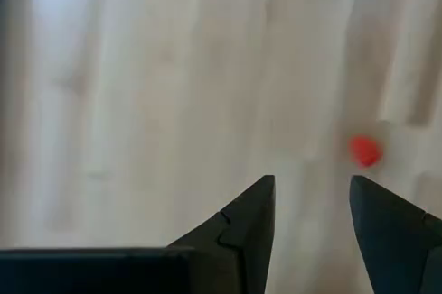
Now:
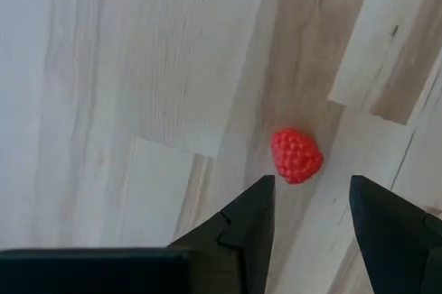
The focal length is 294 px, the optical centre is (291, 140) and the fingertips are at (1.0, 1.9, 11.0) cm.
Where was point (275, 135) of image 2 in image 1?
[350, 141]
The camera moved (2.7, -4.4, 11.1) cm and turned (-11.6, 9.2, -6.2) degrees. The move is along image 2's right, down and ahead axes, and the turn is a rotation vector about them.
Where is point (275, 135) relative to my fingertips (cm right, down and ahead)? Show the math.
Same point in image 1: (350, 141)
Lens distortion: small
Without the rotation = (350, 141) rotated by (11.6, -9.2, 6.2) degrees = (305, 85)
Disparity in y = 85 - 135 = -50 px
Pixels from centre = 85 - 140 = -55 px
Depth = (focal length · move down - pixels from centre · move ahead) / disparity = (294 · (-4.4) - (-55) · 11.1) / (-50) = (-1293.6 - (-610.5)) / (-50) = -683.1 / (-50) = 13.7 cm
Right of the camera = (x - centre x) · depth / focal length = (275 - 291) · 13.7 / 294 = -0.7 cm
Down from the camera = (y - centre y) · depth / focal length = (135 - 140) · 13.7 / 294 = -0.2 cm
Offset = (right, down, depth) - fingertips = (-0.7, -0.2, 13.7) - (1.0, 1.9, 11.0) = (-1.7, -2.1, 2.7) cm
Between the fingers? no
